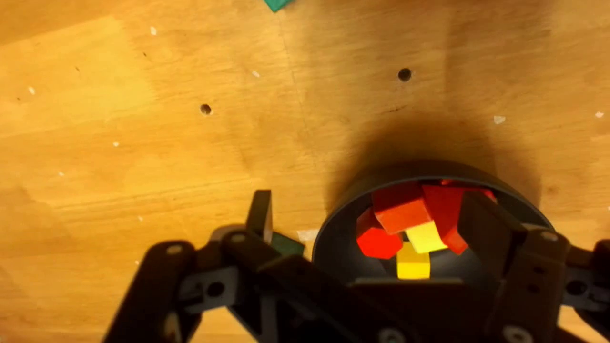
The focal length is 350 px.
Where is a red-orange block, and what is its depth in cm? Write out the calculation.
Position in the image: (380, 244)
Opposite edges: (356, 221), (393, 256)
Size in the image = √((393 - 356)² + (256 - 221)²) = 51 px
Real size ≈ 4.1 cm
Distance from the camera = focal length × real size / size in the image = 350 × 4.1 / 51 = 28.1 cm
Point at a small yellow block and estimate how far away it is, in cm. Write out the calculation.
Position in the image: (411, 261)
Opposite edges: (396, 260), (429, 260)
Size in the image = 429 - 396 = 33 px
Real size ≈ 2.8 cm
Distance from the camera = focal length × real size / size in the image = 350 × 2.8 / 33 = 29.7 cm
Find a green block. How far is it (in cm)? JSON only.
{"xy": [287, 246], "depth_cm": 34.3}
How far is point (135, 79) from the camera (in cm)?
28.9
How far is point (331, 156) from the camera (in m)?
0.295
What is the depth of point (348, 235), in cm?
30.9
